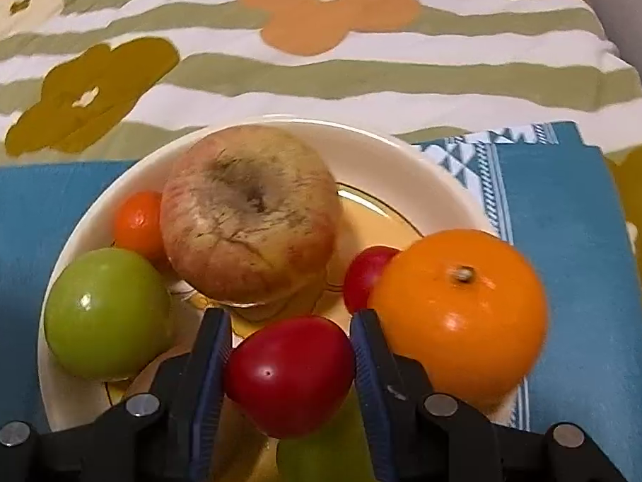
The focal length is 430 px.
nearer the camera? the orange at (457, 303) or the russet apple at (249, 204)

the orange

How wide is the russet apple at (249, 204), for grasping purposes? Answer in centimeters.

6.6 cm

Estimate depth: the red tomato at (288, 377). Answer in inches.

3.7 in

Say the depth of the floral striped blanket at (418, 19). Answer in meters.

0.587 m

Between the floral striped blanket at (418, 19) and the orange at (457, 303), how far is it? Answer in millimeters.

589 mm

